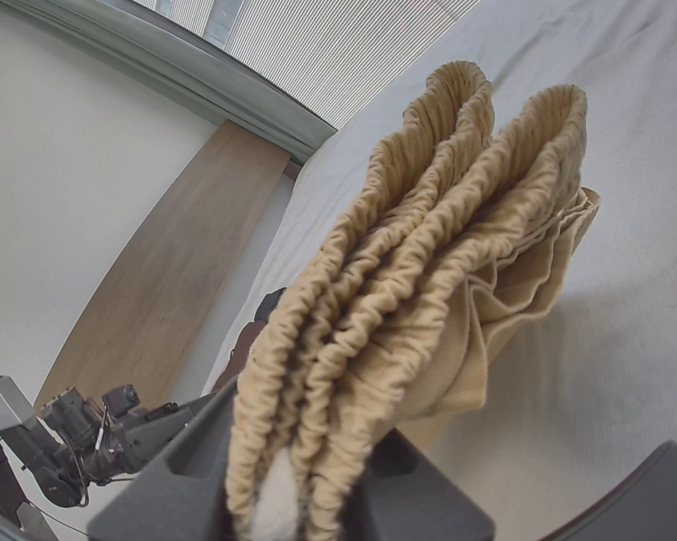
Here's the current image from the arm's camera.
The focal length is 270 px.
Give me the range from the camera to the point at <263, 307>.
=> 63 centimetres
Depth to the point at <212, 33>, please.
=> 91 centimetres
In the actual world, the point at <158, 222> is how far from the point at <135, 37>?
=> 92 centimetres
